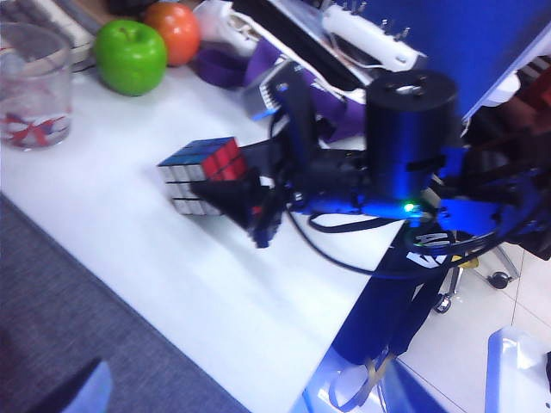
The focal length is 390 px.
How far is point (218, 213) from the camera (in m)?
0.381
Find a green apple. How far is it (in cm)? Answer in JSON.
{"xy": [129, 47], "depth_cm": 43.0}
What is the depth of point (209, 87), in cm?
54.3
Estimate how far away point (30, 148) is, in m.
0.381
